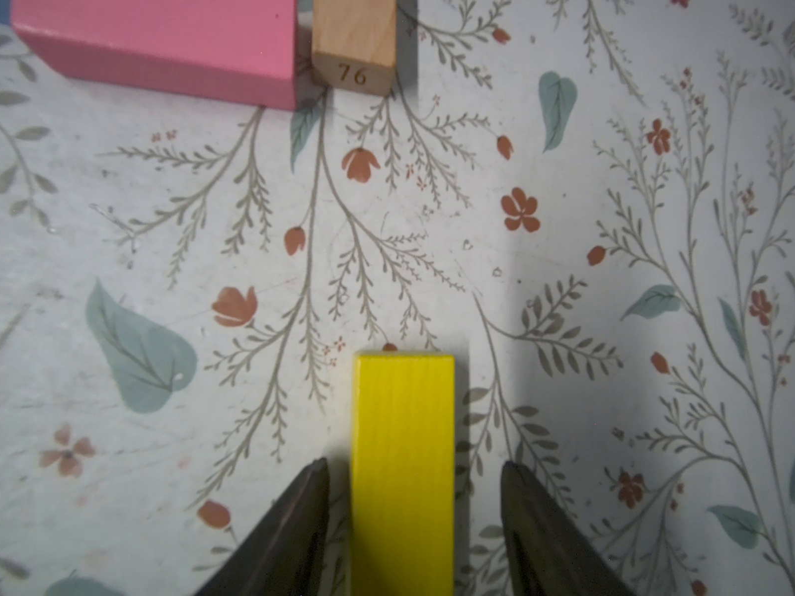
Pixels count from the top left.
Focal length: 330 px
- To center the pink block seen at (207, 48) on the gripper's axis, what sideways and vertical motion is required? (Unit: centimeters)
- left 5.6 centimeters, up 10.2 centimeters
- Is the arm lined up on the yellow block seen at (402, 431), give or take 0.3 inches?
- nope
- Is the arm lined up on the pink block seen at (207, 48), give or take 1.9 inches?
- nope
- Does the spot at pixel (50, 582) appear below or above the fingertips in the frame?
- below
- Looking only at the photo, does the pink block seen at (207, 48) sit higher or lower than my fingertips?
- higher
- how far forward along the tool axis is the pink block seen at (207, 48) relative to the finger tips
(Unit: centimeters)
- approx. 4.1 centimeters
